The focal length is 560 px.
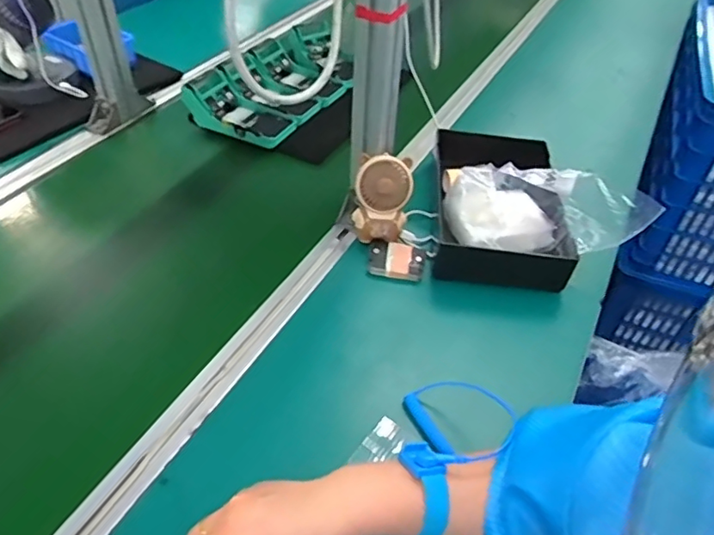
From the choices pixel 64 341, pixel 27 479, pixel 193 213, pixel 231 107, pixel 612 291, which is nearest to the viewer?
pixel 27 479

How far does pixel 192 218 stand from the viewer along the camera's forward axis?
79.3cm

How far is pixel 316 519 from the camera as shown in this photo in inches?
15.97

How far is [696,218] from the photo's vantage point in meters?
1.078

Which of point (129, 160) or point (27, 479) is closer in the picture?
point (27, 479)

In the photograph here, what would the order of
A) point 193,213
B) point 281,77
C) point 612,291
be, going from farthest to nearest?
point 612,291 > point 281,77 > point 193,213

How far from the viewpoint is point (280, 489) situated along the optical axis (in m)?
0.418

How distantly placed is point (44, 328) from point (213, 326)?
0.670 feet

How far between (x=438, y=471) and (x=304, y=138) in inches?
22.07

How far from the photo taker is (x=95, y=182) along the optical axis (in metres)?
0.833

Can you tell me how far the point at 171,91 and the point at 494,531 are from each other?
0.834 meters

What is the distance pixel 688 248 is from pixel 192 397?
1017mm

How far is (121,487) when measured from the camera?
0.481 meters

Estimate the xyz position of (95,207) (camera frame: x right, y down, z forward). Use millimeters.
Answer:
(-371, -85, 796)

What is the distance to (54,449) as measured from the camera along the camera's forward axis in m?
0.634

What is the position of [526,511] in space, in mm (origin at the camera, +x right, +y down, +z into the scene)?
(116, 167, 384)

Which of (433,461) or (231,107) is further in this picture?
(231,107)

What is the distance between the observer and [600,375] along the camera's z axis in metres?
0.777

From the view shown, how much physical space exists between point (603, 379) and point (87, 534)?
2.126ft

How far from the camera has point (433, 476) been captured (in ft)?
1.380

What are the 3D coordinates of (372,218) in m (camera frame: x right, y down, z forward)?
(0.019, -0.059, 0.677)

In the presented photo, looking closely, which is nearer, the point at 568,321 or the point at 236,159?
the point at 568,321

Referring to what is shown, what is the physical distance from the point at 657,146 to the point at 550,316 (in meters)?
0.808
